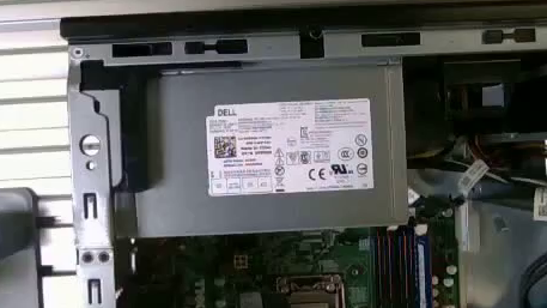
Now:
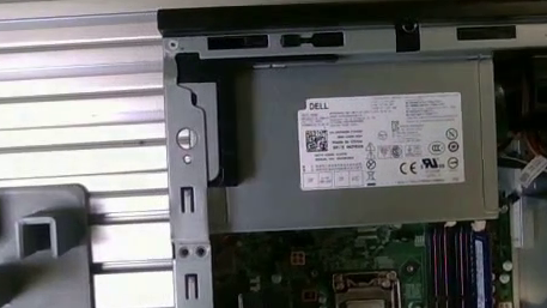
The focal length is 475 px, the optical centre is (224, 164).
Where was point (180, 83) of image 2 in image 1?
[82, 90]
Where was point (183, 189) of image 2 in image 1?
[86, 196]
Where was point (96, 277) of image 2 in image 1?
[45, 280]
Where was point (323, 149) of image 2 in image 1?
[232, 155]
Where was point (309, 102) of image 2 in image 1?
[217, 108]
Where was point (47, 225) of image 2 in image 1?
out of view
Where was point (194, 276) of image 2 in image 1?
[97, 281]
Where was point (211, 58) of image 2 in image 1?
[115, 65]
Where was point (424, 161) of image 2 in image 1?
[333, 167]
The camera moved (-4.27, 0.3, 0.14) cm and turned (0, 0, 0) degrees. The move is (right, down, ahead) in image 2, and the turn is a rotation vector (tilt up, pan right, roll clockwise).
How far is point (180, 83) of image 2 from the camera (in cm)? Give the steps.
In image 1: (82, 90)
Lens distortion: small
Corrected for the turn = (82, 90) rotated by (0, 0, 0) degrees = (82, 90)
Shift in x = 82 - 180 = -98 px
Pixels from centre = 82 - 224 = -142 px
Depth = (focal length * move right - pixels from centre * move ahead) / shift = (475 * (-4.27) - (-142) * 0.14) / (-98) = (-2028.25 - (-19.88)) / (-98) = -2008.37 / (-98) = 20.5 cm
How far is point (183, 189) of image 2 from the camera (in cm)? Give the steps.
In image 1: (86, 196)
Lens distortion: small
Corrected for the turn = (86, 196) rotated by (0, 0, 0) degrees = (86, 196)
Shift in x = 86 - 183 = -97 px
Pixels from centre = 86 - 224 = -138 px
Depth = (focal length * move right - pixels from centre * move ahead) / shift = (475 * (-4.27) - (-138) * 0.14) / (-97) = (-2028.25 - (-19.32)) / (-97) = -2008.93 / (-97) = 20.7 cm
